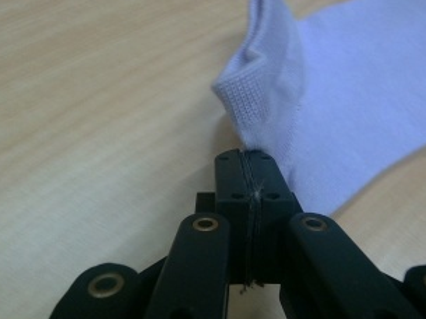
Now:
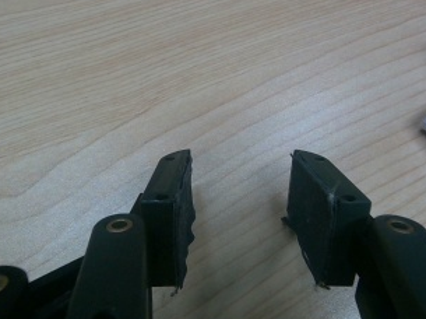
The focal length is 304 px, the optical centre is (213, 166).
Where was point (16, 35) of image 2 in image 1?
out of view
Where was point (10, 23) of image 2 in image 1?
out of view
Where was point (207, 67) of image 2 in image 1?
[0, 108]
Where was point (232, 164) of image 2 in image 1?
[14, 213]
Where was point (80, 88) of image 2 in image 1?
out of view
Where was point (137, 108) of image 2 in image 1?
out of view
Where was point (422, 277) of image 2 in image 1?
on the gripper
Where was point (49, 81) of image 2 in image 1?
out of view
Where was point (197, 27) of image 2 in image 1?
out of view
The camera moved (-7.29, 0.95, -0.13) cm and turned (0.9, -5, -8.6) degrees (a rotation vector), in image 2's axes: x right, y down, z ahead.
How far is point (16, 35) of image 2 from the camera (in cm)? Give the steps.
Match in image 1: out of view, so can't triangulate
Depth: about 14.8 cm
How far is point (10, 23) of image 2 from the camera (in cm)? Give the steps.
Match in image 1: out of view, so can't triangulate
Depth: about 15.2 cm
